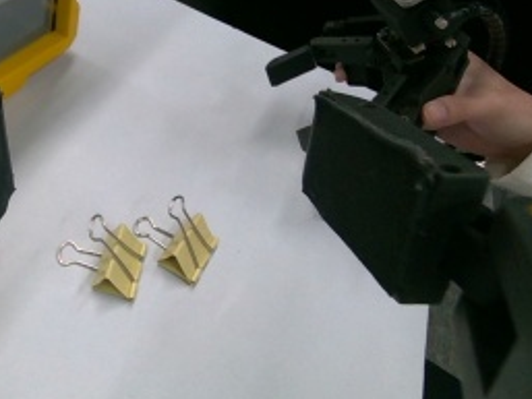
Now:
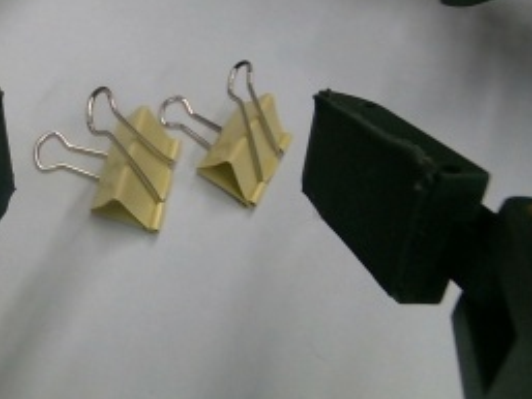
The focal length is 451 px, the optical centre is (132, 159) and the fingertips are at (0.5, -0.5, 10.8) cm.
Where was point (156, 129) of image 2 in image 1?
[131, 237]
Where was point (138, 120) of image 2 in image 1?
[119, 232]
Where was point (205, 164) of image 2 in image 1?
[162, 257]
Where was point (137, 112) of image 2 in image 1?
[119, 227]
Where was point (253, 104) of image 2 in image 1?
[188, 220]
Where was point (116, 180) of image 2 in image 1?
[107, 268]
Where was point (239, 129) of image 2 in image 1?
[180, 235]
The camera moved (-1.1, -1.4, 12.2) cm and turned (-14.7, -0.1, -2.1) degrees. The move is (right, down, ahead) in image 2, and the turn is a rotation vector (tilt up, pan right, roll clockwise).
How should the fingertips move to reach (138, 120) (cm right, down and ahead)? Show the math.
Same point in image 1: (119, 232)
Lens distortion: small
With the camera's turn undone = (119, 232) rotated by (14.7, 0.1, 2.1) degrees = (119, 115)
Parallax in x = 119 − 138 = -19 px
Pixels from centre = 119 − 132 = -13 px
Depth = (focal length × move right − pixels from centre × move ahead) / parallax = (451 × (-1.1) − (-13) × 12.2) / (-19) = (-496.1 − (-158.6)) / (-19) = -337.5 / (-19) = 17.8 cm
Right of the camera = (x − centre x) × depth / focal length = (138 − 132) × 17.8 / 451 = 0.2 cm
Down from the camera = (y − centre y) × depth / focal length = (120 − 159) × 17.8 / 451 = -1.5 cm
From the fingertips = (right, down, depth) − fingertips = (0.2, -1.5, 17.8) − (0.5, -0.5, 10.8) = (-0.3, -1.0, 7.0) cm
Between the fingers? no
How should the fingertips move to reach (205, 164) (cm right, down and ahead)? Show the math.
Same point in image 1: (162, 257)
Lens distortion: small
With the camera's turn undone = (162, 257) rotated by (14.7, 0.1, 2.1) degrees = (161, 141)
Parallax in x = 161 − 205 = -44 px
Pixels from centre = 161 − 132 = 29 px
Depth = (focal length × move right − pixels from centre × move ahead) / parallax = (451 × (-1.1) − 29 × 12.2) / (-44) = (-496.1 − 353.8) / (-44) = -849.9 / (-44) = 19.3 cm
Right of the camera = (x − centre x) × depth / focal length = (205 − 132) × 19.3 / 451 = 3.1 cm
Down from the camera = (y − centre y) × depth / focal length = (164 − 159) × 19.3 / 451 = 0.2 cm
From the fingertips = (right, down, depth) − fingertips = (3.1, 0.2, 19.3) − (0.5, -0.5, 10.8) = (2.6, 0.7, 8.5) cm
Between the fingers? no
